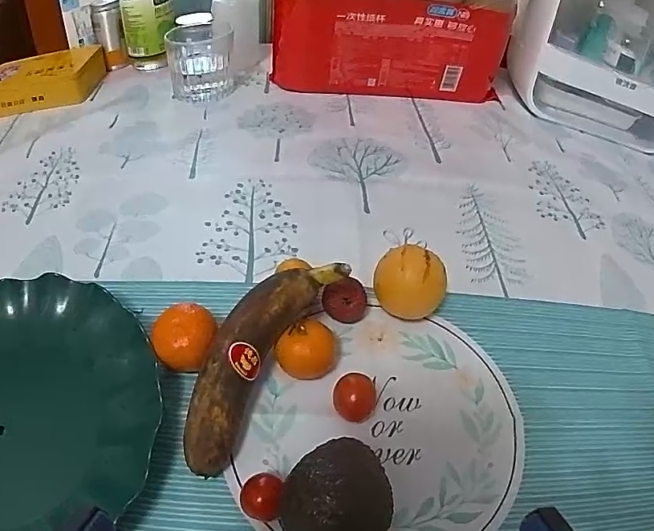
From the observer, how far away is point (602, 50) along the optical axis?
0.53 m

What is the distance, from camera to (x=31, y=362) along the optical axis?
12.08 inches

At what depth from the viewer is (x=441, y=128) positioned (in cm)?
56.6

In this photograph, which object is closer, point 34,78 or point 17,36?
point 34,78

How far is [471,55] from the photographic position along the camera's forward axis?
0.56 m

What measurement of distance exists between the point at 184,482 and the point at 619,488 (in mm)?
300

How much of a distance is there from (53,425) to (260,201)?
0.26 metres

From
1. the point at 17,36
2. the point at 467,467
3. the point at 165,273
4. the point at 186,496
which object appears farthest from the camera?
the point at 17,36

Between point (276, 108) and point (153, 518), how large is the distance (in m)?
0.46

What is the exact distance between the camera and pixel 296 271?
1.036 feet

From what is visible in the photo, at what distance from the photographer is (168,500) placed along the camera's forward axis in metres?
0.26

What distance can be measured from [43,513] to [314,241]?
0.959 feet

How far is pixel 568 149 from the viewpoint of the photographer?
0.58 m

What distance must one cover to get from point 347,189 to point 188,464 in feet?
0.97

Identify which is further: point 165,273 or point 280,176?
point 280,176

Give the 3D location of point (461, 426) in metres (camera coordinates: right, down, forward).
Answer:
(0.091, 0.104, 0.308)

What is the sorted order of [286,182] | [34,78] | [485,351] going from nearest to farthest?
[485,351] < [286,182] < [34,78]

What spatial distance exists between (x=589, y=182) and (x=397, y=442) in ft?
1.38

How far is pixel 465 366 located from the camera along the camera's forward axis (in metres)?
0.34

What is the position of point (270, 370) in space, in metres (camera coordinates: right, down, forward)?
(-0.038, 0.071, 0.327)

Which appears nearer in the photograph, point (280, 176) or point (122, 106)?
point (280, 176)

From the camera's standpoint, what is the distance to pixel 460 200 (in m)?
0.47

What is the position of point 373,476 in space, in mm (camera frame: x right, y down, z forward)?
(24, 106, 232)
